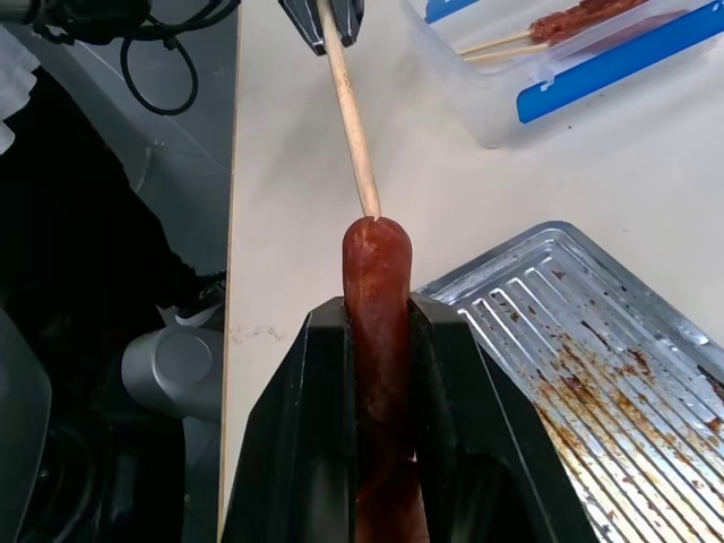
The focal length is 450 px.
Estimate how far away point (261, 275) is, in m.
0.308
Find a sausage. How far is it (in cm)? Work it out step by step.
Position in the image: (376, 246)
Edge pixels: (377, 219), (379, 485)
Size in the image = √((379 − 377)² + (485 − 219)²) = 266 px
Actual size ≈ 5.0 cm
Depth = focal length × actual size ÷ size in the image = 450 × 5.0 ÷ 266 = 8.5 cm
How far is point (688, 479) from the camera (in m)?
0.184
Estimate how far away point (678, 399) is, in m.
0.202
